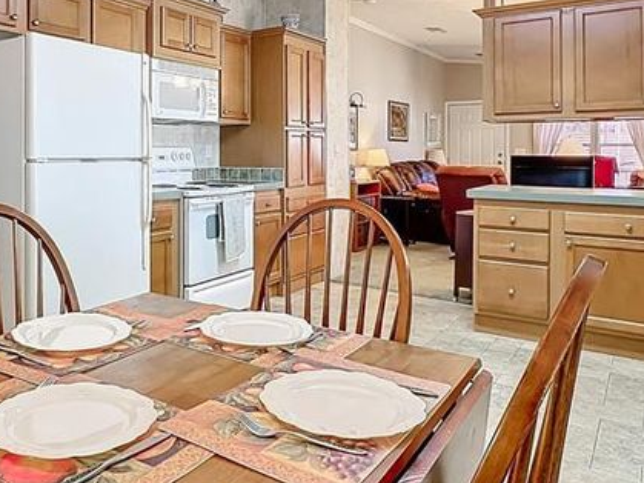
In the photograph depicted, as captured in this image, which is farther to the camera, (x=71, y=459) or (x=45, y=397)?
(x=45, y=397)

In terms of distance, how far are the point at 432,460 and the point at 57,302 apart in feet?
7.12

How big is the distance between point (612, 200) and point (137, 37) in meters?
2.97

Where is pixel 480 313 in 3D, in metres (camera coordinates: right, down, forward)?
(0.97, 0.42, 4.57)

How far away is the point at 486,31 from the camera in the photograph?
4769mm

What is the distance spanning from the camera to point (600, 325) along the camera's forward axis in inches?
167

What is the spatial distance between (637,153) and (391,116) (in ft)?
9.92

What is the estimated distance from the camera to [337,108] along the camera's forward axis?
6107 millimetres

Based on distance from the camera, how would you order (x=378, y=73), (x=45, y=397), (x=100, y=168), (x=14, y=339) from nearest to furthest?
(x=45, y=397) < (x=14, y=339) < (x=100, y=168) < (x=378, y=73)

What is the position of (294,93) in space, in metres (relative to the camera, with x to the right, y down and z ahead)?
(-0.26, -1.26, 5.33)

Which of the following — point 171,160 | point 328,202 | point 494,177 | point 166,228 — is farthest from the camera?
point 494,177

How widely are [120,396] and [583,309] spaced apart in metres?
0.71

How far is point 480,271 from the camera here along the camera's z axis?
451 cm

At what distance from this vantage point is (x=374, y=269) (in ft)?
20.0

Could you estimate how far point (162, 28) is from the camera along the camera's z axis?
156 inches

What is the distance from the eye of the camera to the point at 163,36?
13.0 ft

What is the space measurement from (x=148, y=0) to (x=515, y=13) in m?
2.57

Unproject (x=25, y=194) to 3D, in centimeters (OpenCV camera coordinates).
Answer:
(-132, -21, 266)

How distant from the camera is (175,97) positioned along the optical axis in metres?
4.22

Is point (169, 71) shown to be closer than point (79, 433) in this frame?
No

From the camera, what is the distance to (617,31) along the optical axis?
14.5ft

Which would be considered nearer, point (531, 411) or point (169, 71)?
point (531, 411)

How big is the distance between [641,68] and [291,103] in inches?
95.0
